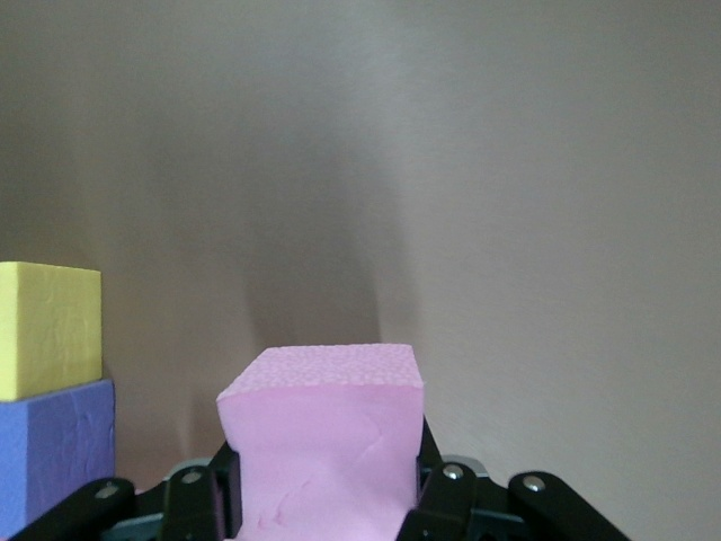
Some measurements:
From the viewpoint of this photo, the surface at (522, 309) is 24.5 cm away.
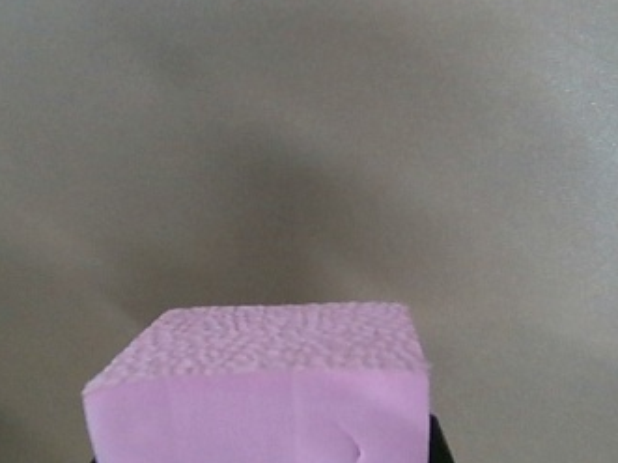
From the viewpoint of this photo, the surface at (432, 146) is 25.1 cm away.
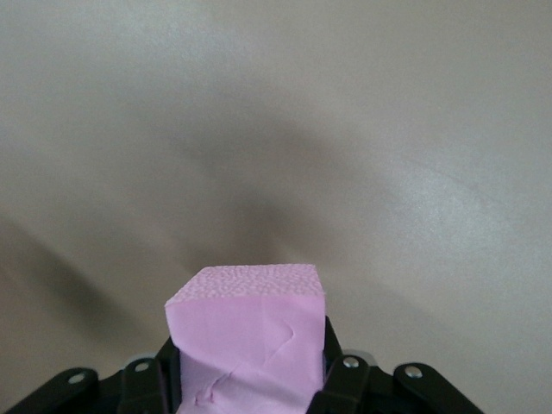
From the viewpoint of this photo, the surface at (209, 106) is 26.0 cm away.
